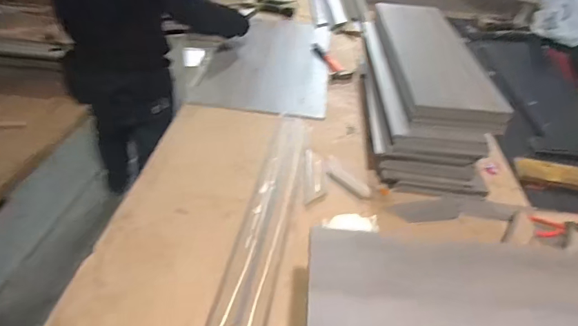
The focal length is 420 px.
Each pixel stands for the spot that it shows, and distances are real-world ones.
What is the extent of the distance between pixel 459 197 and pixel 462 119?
168 millimetres

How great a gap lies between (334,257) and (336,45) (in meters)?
1.122

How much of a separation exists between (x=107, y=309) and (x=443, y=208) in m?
0.673

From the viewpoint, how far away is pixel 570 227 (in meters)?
0.842

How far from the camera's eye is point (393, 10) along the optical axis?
4.110ft

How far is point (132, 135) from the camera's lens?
1.555 m

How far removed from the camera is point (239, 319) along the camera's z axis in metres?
0.647

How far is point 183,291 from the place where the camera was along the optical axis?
68.1cm

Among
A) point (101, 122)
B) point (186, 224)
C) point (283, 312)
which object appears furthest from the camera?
point (101, 122)

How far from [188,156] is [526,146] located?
87.8cm

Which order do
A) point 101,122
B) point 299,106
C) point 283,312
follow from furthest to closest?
point 101,122 → point 299,106 → point 283,312

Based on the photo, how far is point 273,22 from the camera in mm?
1643

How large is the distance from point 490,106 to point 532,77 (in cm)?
70.0

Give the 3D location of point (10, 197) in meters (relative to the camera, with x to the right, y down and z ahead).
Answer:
(-1.058, 0.129, 1.601)

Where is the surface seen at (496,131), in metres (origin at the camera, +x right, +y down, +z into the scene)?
(0.423, -0.064, 0.862)

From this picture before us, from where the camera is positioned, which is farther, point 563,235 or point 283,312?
point 563,235

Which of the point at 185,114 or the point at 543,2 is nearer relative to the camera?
the point at 185,114

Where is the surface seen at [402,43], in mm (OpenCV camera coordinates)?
(291, -305, 1082)

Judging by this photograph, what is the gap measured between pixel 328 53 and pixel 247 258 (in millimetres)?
917

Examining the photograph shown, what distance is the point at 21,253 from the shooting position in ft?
5.347

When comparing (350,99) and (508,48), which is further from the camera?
(508,48)

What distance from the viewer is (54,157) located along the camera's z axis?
1.713 m

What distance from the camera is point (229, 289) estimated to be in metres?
0.685
